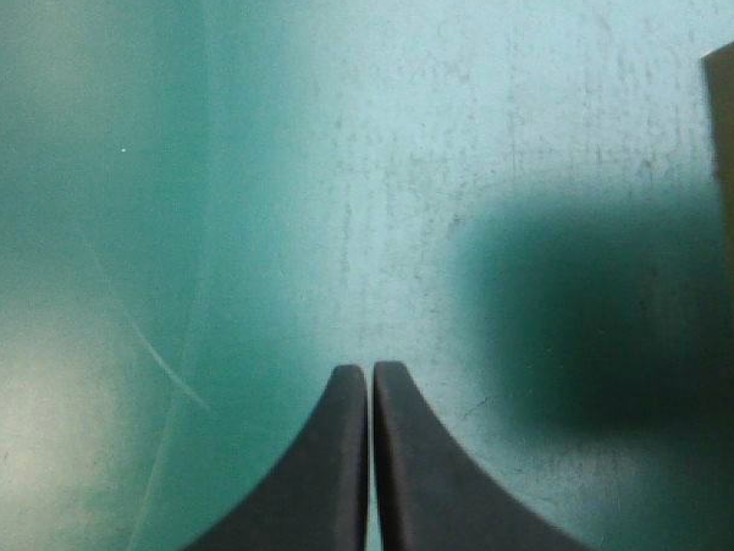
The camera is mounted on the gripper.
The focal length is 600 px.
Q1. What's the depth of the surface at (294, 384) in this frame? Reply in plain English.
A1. The surface at (294, 384) appears at a camera distance of 28.9 centimeters.

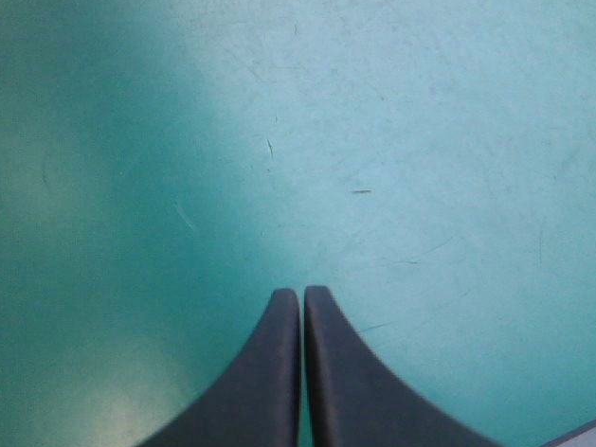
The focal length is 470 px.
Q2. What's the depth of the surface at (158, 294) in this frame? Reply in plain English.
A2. The surface at (158, 294) appears at a camera distance of 22.0 centimeters.

